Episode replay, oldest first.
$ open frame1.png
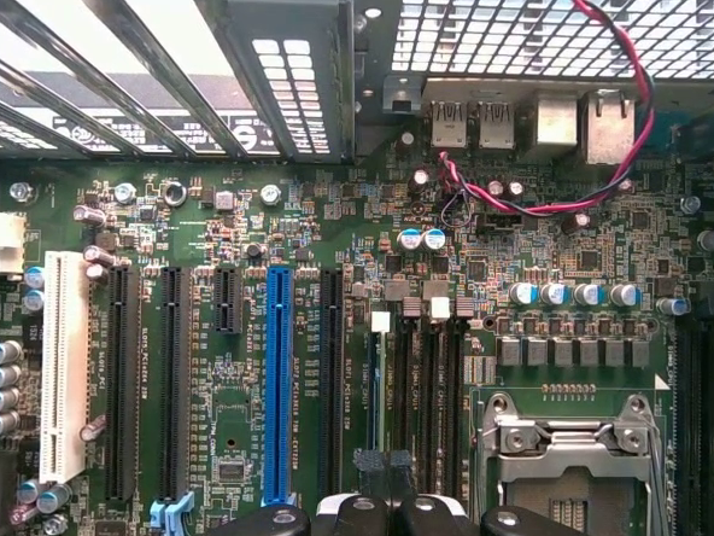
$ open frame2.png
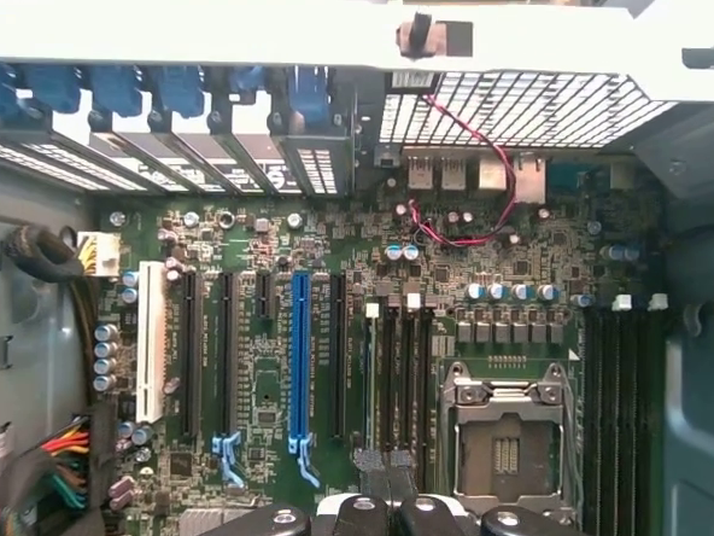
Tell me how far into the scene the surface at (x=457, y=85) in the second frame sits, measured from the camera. 14.7cm
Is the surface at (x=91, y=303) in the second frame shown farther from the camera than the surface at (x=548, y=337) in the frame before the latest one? yes
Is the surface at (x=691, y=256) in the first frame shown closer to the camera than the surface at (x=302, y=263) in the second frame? yes
